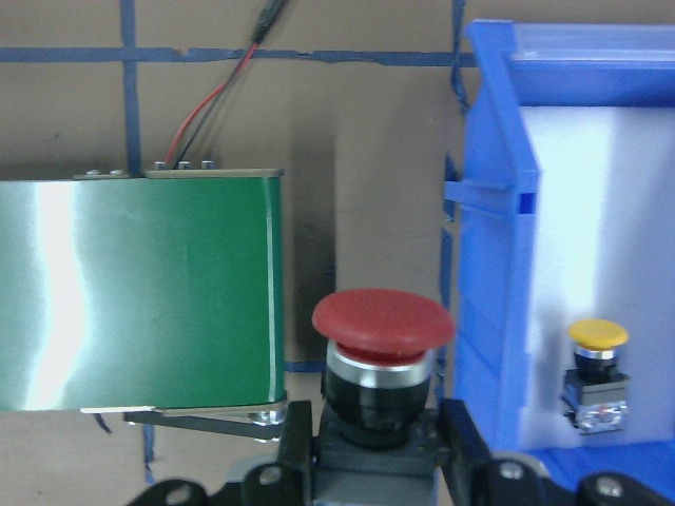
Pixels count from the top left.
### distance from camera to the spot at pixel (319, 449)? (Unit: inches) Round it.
It's about 5in away.

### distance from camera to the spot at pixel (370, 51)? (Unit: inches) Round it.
It's about 14in away.

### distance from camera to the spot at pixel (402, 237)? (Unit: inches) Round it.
It's about 15in away.

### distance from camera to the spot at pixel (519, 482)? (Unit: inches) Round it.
It's about 4in away.

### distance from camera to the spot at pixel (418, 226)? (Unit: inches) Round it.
It's about 15in away.

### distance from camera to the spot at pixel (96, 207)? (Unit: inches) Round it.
It's about 12in away.

